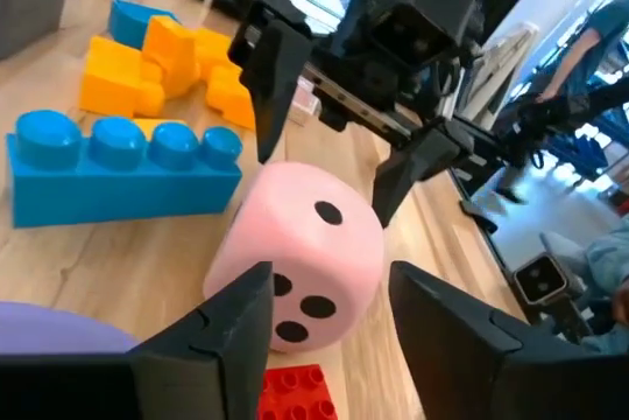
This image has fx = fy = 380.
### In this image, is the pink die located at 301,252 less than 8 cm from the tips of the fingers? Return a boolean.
true

